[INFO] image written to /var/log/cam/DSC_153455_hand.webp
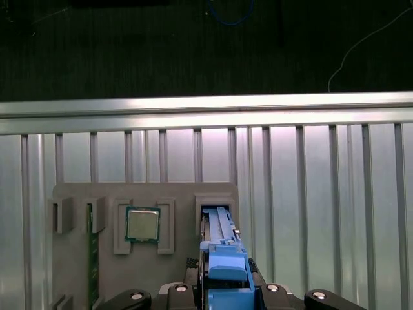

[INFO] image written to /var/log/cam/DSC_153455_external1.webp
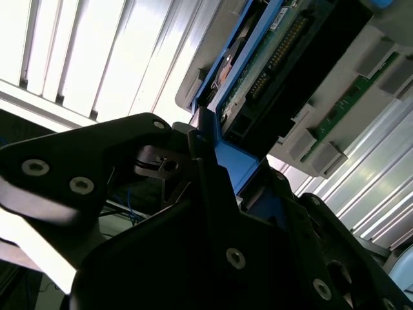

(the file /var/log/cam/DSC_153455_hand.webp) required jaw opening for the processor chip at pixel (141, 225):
36 mm
